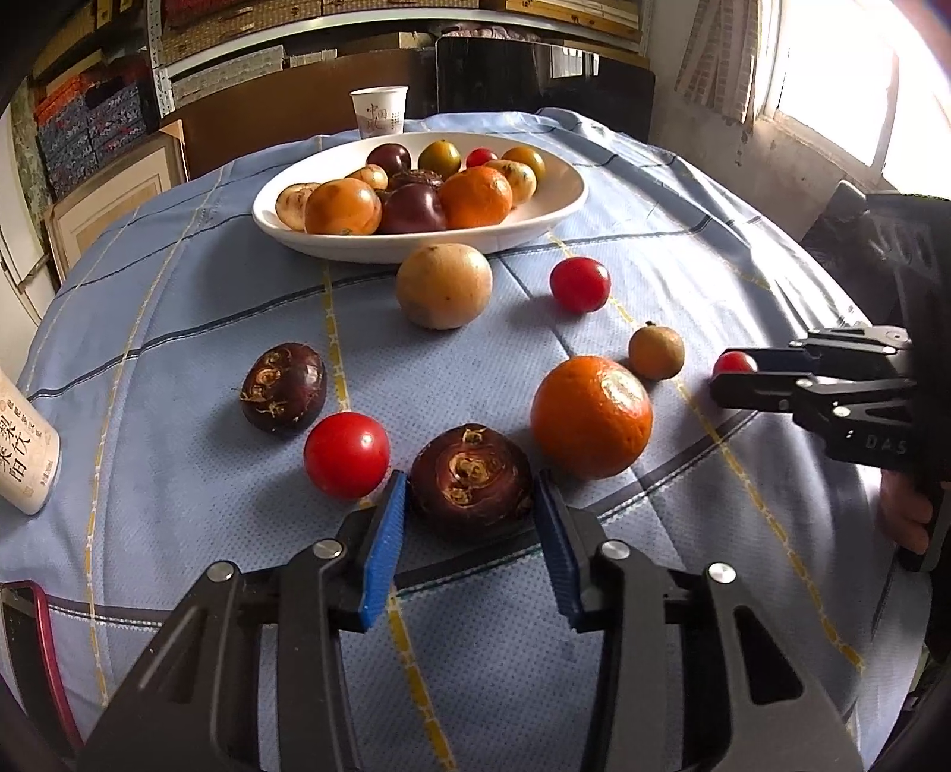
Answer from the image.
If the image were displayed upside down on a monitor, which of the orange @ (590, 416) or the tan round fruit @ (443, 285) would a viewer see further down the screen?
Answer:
the tan round fruit
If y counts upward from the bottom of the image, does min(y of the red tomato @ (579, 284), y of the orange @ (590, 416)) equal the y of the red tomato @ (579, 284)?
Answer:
no
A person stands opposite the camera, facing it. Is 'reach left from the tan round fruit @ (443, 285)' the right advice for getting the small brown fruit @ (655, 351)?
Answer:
yes
